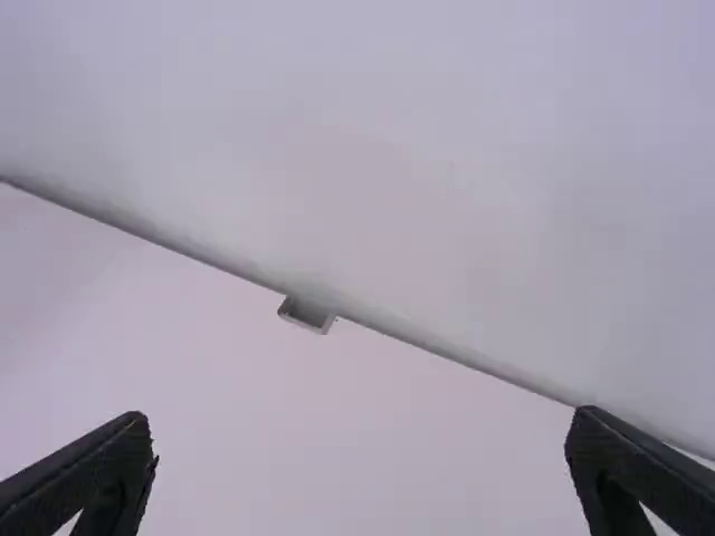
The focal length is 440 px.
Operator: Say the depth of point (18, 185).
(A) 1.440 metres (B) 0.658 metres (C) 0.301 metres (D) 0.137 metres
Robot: (B)
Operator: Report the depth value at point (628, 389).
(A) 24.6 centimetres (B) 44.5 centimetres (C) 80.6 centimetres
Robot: (B)
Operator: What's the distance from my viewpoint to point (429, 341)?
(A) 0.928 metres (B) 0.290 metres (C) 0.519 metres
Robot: (C)
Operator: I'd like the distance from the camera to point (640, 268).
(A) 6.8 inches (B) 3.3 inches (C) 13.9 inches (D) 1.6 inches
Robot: (C)
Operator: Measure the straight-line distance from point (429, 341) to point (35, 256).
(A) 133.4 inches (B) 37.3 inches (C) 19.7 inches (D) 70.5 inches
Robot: (C)
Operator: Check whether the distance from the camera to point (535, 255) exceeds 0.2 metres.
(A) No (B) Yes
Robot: (B)
